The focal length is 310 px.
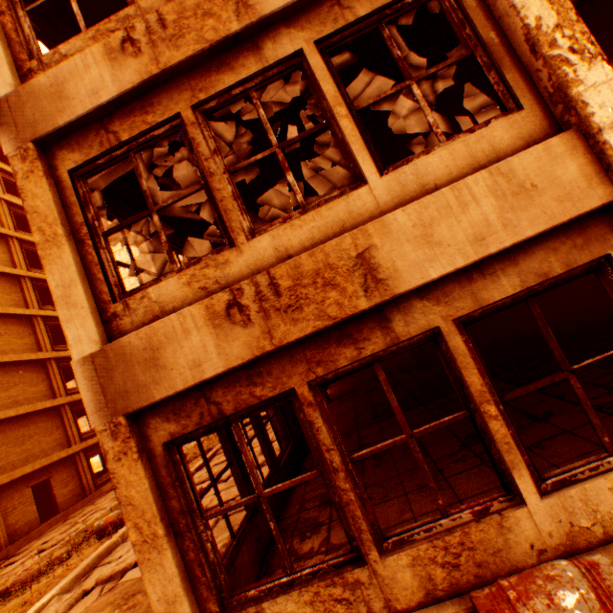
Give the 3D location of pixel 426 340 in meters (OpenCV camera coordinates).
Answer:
(1.07, 0.30, 2.74)

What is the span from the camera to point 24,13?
143 inches

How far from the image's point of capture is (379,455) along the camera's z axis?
5570 mm

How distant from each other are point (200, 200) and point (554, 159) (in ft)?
17.4

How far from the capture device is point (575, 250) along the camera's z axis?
2574mm

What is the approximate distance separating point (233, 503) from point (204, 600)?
82cm

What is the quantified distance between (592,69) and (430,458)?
4824mm

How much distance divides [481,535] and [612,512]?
999 millimetres

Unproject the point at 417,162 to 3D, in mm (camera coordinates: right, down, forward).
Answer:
(1013, -1320, 2807)

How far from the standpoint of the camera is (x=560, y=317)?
943 cm

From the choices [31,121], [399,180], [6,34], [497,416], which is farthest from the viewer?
[6,34]

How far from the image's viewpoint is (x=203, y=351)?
278 cm

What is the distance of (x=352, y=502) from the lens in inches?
103

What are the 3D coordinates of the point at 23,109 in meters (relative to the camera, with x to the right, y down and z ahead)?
(-3.01, -2.09, 3.26)

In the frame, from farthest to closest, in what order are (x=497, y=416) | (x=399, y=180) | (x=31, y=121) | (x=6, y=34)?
1. (x=6, y=34)
2. (x=31, y=121)
3. (x=399, y=180)
4. (x=497, y=416)

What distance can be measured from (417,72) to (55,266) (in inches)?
229

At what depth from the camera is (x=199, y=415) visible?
113 inches

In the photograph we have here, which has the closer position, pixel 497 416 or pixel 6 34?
pixel 497 416

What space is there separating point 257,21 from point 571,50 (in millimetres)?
2793

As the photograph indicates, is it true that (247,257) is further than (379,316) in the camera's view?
Yes

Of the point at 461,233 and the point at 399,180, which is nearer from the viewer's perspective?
the point at 461,233

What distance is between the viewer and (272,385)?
2799 mm

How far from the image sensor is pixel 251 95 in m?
3.16
